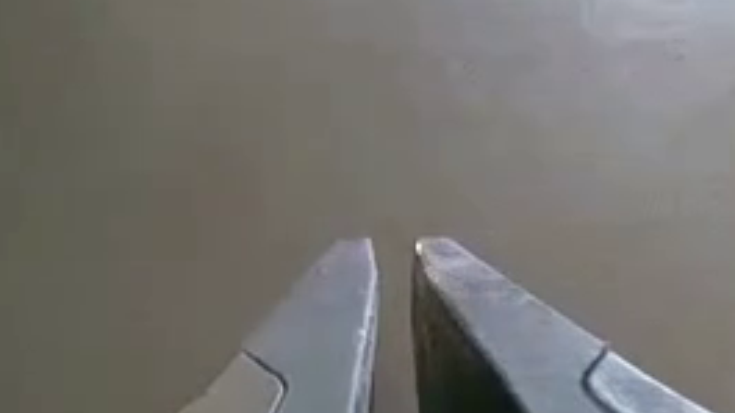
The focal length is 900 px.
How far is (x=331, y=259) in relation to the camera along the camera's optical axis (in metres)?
0.10

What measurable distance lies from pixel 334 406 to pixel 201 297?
0.07 metres

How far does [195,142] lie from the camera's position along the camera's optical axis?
0.15 m

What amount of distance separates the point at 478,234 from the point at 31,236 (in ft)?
0.23

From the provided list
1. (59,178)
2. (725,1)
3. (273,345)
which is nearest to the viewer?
(273,345)

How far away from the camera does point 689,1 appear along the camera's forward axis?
179 millimetres

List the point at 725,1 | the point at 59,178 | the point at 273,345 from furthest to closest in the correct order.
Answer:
the point at 725,1
the point at 59,178
the point at 273,345

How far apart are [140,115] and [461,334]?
8.8cm

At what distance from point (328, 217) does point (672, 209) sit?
0.191 feet

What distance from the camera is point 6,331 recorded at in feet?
0.44

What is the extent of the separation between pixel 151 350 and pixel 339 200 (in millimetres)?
39

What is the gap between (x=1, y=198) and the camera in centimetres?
14.4

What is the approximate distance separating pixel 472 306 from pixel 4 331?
7.9 cm

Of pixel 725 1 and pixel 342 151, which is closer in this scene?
pixel 342 151

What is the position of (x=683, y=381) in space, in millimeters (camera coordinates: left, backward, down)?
(-47, -139, 26)

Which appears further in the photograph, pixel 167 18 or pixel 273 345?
pixel 167 18

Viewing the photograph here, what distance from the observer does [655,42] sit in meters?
0.17

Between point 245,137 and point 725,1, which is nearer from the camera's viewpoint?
point 245,137

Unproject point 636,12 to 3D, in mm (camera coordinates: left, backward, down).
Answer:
(-52, -176, -38)

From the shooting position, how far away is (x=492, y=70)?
0.544 feet

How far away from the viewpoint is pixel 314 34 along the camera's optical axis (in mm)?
166

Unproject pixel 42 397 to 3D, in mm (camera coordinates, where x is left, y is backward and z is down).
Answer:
(46, -129, 27)

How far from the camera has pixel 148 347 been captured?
134 mm
